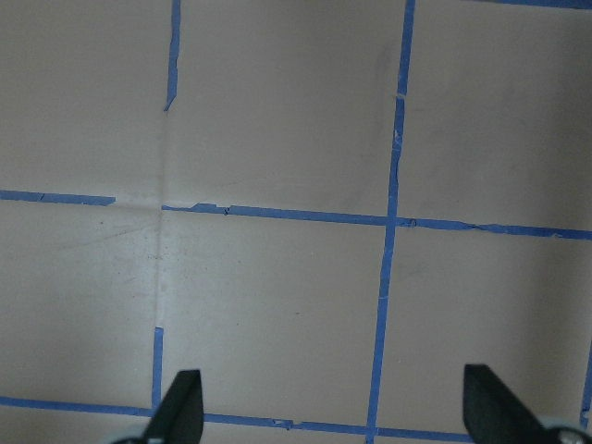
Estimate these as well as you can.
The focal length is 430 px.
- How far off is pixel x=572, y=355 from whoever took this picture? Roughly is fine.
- Pixel x=572, y=355 sits about 48 cm away.
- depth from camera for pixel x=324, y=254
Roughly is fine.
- About 47 cm from the camera.
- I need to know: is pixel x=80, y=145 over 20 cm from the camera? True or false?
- true
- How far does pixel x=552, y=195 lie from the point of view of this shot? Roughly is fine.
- Around 46 cm.
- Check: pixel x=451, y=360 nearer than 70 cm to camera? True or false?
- true
